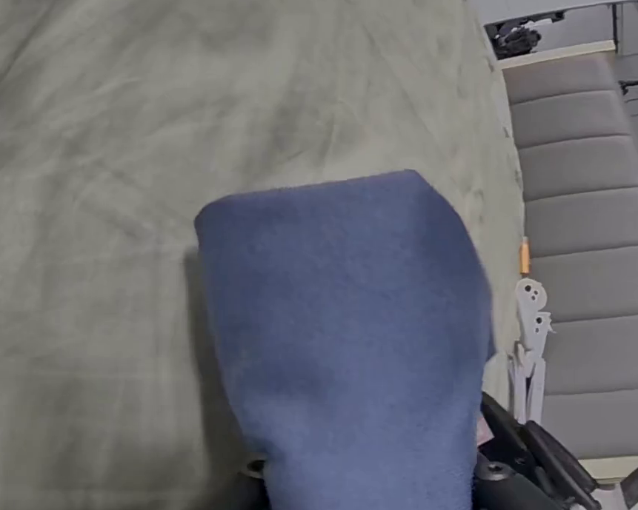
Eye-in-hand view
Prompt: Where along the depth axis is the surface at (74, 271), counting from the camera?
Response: 8.1 cm

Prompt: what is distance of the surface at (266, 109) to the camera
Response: 14.1 cm

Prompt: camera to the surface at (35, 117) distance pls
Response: 7.3 cm

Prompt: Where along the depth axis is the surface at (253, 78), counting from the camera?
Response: 13.5 cm

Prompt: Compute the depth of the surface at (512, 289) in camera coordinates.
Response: 68.5 cm

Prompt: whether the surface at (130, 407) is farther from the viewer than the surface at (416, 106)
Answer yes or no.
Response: no

